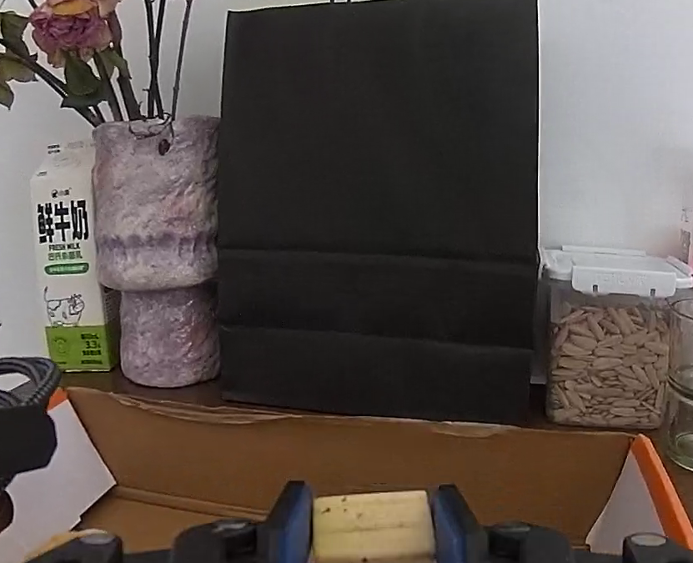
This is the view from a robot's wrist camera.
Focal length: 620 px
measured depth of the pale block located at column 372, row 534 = 117mm
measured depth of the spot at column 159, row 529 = 318mm
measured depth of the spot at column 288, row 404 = 501mm
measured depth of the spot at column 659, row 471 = 230mm
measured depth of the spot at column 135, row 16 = 522mm
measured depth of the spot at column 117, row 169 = 498mm
